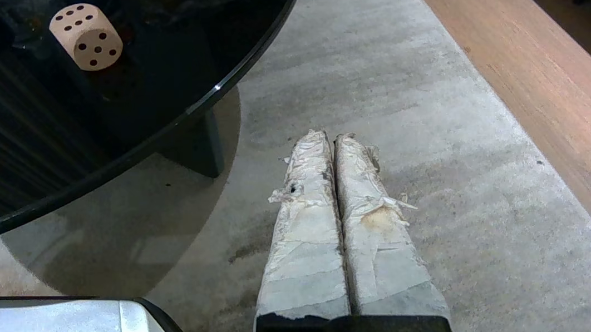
extra depth of the grey carpet located at [387, 103] over pixel [186, 97]: 53 cm
